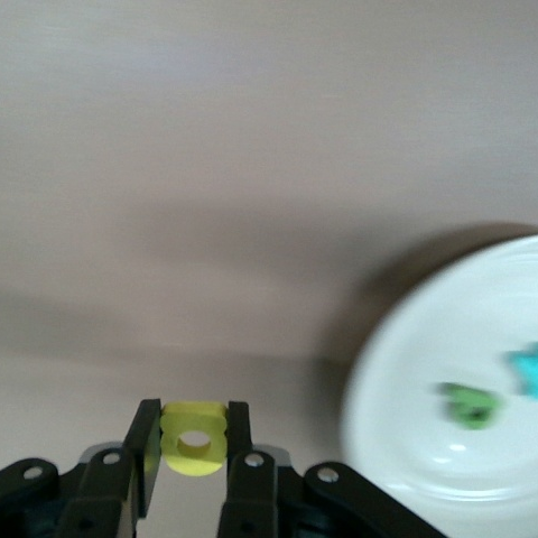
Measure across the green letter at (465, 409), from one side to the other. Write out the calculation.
Physical span ≈ 2.3 cm
Opposite edges: (461, 425), (472, 387)
Span in the image = √((472 - 461)² + (425 - 387)²) = 40 px
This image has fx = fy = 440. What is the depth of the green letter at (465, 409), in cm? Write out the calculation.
Distance = focal length · physical span / span in the image = 440 · 2.3 / 40 = 25.3 cm
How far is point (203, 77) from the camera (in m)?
0.198
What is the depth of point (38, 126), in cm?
20.3
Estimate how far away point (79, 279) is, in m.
0.227
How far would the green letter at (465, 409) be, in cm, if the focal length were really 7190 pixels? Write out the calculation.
Distance = focal length · physical span / span in the image = 7190 · 2.3 / 40 = 413.4 cm
